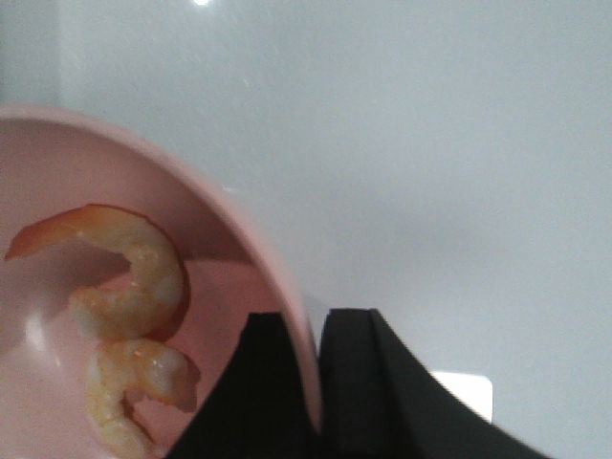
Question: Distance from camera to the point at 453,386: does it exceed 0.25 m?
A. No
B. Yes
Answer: A

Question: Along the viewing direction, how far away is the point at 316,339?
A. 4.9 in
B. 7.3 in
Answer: B

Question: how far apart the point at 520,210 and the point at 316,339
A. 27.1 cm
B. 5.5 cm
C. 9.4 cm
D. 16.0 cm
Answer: C

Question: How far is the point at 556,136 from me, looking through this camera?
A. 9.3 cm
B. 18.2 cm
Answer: B

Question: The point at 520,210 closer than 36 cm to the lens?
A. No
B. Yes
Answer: B

